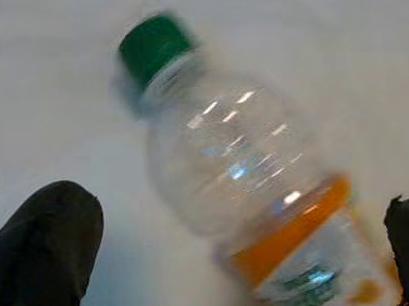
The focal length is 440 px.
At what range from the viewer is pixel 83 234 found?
0.09 m

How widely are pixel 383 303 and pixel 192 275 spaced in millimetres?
72

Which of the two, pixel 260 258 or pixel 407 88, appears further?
pixel 407 88

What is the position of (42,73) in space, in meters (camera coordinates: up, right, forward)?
(0.032, -0.066, 0.179)

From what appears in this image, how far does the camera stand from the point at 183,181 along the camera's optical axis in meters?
0.18

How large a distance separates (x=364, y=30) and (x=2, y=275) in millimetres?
233

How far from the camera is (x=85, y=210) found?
3.57 inches

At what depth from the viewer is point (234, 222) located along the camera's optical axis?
0.596 ft

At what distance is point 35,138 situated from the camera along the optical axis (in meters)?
0.17

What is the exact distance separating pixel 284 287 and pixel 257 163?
0.05 metres

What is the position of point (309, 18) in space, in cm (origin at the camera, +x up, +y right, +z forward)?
(7.1, 5.6, 23.3)

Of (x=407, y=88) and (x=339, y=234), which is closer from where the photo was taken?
(x=339, y=234)

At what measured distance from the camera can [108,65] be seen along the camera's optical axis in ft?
0.61

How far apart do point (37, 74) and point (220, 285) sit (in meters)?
0.11

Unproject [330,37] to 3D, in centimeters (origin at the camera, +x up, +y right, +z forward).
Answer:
(6.1, 6.7, 23.4)

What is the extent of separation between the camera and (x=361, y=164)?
212 mm

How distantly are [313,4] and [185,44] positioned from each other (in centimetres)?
9.9

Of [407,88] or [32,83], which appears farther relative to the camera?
[407,88]

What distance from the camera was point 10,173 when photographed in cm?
16.4

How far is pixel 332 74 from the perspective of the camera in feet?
0.74

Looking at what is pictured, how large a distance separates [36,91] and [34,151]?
0.082 ft
